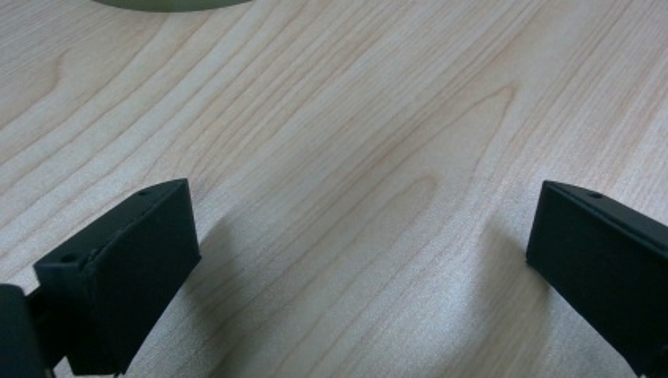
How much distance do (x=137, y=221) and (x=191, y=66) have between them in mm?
80

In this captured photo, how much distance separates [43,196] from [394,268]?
109 millimetres

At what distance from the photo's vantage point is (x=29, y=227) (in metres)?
0.10

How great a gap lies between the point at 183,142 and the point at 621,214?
0.12 metres

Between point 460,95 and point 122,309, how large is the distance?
115 mm

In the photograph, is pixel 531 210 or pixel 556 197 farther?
pixel 531 210

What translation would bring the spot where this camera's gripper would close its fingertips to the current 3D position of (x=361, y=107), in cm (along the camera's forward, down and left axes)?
(0.4, -3.5, 0.0)

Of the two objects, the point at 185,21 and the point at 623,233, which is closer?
the point at 623,233

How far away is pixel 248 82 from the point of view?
12.2 cm

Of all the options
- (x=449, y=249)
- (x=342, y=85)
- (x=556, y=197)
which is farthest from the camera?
(x=342, y=85)

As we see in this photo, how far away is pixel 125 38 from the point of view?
0.13m

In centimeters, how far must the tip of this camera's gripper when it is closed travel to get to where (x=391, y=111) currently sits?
3.6

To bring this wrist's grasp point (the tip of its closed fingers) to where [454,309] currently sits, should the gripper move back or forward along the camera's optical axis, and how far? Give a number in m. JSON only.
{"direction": "back", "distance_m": 0.023}

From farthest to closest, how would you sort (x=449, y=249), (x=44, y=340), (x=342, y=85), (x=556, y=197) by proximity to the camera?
(x=342, y=85) → (x=449, y=249) → (x=556, y=197) → (x=44, y=340)

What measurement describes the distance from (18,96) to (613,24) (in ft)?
0.73

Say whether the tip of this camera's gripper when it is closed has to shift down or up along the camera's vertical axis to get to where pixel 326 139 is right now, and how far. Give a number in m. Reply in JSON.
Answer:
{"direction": "up", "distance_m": 0.024}

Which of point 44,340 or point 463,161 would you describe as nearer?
point 44,340

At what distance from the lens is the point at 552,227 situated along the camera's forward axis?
0.255 ft

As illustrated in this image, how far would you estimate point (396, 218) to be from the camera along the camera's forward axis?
0.331 feet

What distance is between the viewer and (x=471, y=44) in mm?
129

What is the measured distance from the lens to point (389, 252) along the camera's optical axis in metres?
0.10

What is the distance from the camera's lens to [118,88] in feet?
0.40

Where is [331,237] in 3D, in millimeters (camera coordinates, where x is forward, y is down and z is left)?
(99, 14, 1)

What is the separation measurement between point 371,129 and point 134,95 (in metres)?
0.08

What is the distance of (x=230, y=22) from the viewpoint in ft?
0.44

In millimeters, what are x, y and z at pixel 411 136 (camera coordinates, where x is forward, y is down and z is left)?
(113, -17, -26)

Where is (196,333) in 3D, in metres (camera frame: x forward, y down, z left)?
(0.089, 0.038, 0.036)
